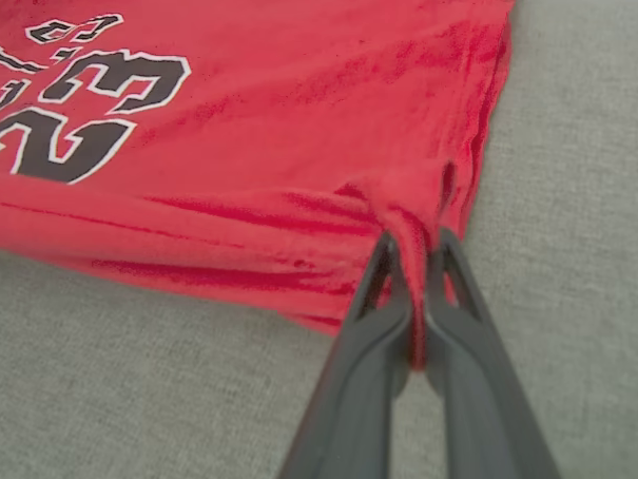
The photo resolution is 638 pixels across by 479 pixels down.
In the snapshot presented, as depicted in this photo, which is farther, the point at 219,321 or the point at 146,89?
the point at 146,89

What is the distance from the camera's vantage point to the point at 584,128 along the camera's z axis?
8.18 inches

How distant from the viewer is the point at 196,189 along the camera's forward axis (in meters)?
0.22

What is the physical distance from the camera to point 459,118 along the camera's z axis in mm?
217

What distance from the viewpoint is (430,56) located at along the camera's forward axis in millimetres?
244

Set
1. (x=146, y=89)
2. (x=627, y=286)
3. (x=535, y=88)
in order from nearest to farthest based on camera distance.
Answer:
(x=627, y=286) < (x=535, y=88) < (x=146, y=89)

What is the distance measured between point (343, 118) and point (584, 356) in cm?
14.0

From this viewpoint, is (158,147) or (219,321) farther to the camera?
(158,147)

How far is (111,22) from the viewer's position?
326 millimetres

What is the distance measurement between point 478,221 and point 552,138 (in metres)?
0.06

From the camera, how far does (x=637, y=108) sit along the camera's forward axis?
20.9 cm

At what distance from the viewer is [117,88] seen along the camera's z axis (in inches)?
10.82

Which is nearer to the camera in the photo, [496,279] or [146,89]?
[496,279]

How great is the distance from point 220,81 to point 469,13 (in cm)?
13.3

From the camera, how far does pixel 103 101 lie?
27.0cm

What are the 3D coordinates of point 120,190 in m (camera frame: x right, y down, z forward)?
(-0.080, -0.020, 0.225)

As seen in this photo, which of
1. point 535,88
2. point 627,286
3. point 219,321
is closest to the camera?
point 627,286

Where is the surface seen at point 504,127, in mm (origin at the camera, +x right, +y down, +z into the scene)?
(82, -50, 217)

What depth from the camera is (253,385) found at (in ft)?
0.58

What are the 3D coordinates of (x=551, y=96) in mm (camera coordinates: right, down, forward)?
(107, -67, 223)

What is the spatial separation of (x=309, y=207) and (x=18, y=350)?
0.12 metres

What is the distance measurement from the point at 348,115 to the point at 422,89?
0.122 ft

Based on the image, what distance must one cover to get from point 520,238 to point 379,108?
9.0cm
